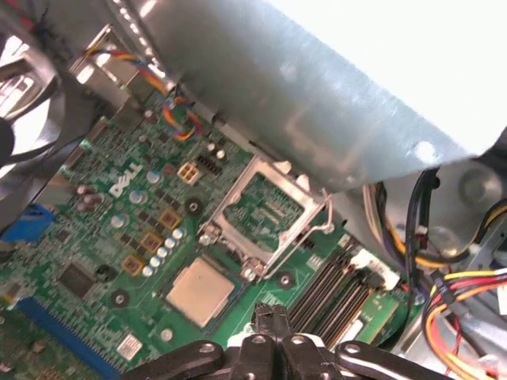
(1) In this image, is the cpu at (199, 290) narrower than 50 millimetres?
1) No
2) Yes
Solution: 2) Yes
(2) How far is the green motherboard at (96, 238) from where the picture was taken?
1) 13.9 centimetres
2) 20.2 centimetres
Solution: 2) 20.2 centimetres
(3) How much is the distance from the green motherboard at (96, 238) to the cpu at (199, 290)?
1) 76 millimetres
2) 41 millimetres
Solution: 1) 76 millimetres
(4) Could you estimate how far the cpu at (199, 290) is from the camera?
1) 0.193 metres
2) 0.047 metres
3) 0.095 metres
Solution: 1) 0.193 metres
